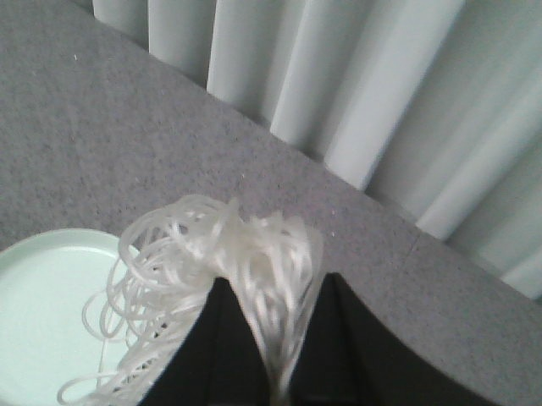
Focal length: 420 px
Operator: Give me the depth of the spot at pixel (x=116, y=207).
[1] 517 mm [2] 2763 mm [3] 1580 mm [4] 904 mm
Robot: 1
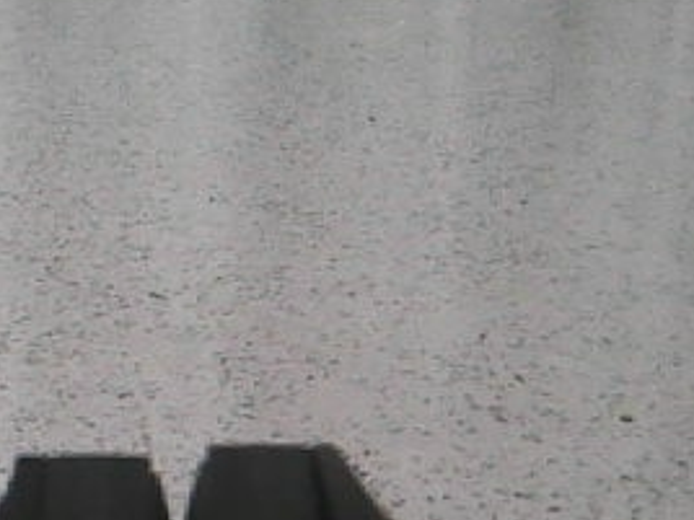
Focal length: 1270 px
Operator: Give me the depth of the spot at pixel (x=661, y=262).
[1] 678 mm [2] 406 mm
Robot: 2
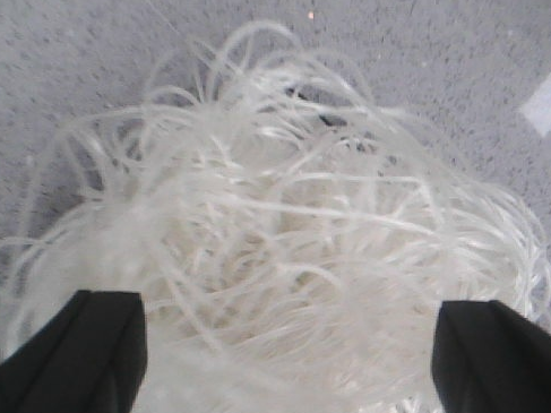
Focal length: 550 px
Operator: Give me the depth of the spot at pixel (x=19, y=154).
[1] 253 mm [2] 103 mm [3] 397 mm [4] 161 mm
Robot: 1
